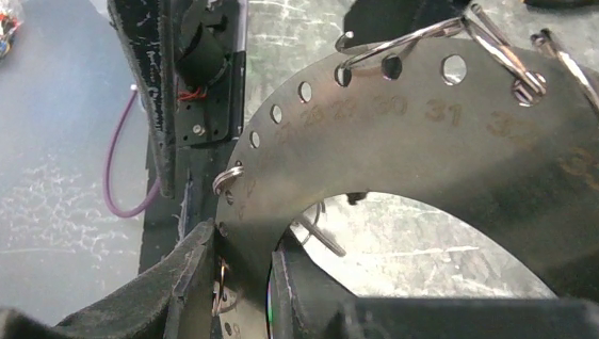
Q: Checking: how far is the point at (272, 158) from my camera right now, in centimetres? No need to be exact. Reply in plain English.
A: From the viewpoint of this photo, the point at (272, 158) is 12 centimetres away.
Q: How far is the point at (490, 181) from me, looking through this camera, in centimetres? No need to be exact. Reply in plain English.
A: Along the camera's viewing axis, the point at (490, 181) is 8 centimetres out.
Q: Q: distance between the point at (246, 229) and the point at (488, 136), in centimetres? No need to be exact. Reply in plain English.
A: The estimated distance from the point at (488, 136) to the point at (246, 229) is 7 centimetres.
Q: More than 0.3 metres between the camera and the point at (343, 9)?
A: Yep
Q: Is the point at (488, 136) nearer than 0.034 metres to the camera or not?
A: Nope
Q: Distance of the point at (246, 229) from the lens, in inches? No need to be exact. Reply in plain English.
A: The point at (246, 229) appears at a camera distance of 5 inches.
